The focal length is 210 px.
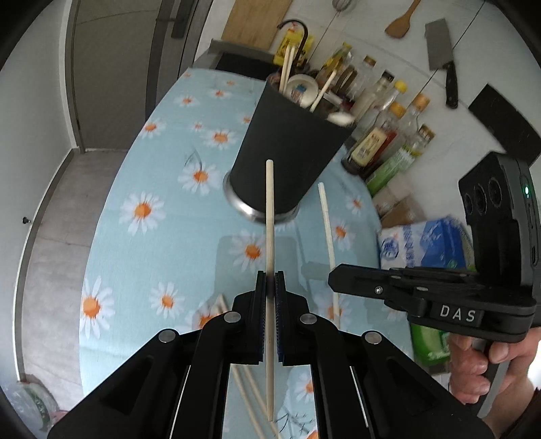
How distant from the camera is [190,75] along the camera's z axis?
1.515ft

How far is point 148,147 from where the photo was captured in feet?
0.906

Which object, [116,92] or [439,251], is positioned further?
[116,92]

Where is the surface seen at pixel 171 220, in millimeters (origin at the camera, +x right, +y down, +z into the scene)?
(-121, -7, 234)

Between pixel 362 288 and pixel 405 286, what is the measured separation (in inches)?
1.34

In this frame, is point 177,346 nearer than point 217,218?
Yes

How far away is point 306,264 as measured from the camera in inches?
10.74

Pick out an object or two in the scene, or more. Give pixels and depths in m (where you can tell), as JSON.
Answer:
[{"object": "wooden spatula", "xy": [402, 22]}, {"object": "black utensil cup", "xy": [290, 152], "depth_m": 0.194}, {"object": "cleaver", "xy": [439, 57]}, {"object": "wooden chopstick", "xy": [269, 216], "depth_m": 0.141}, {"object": "grey floor", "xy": [68, 202]}, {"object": "blue-white bag", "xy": [422, 243], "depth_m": 0.290}]

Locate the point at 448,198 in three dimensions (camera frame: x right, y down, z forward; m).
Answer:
(0.341, -0.054, 0.292)

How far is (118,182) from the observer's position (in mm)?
227

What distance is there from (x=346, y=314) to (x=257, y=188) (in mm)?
204

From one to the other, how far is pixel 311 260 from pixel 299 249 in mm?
23

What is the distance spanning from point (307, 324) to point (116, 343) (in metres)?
0.195

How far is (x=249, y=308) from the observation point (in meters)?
0.089

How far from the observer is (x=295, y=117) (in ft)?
0.540

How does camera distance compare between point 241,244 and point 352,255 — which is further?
point 352,255

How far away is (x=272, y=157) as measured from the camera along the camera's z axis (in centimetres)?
20.4

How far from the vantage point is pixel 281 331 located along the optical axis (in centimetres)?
7.4
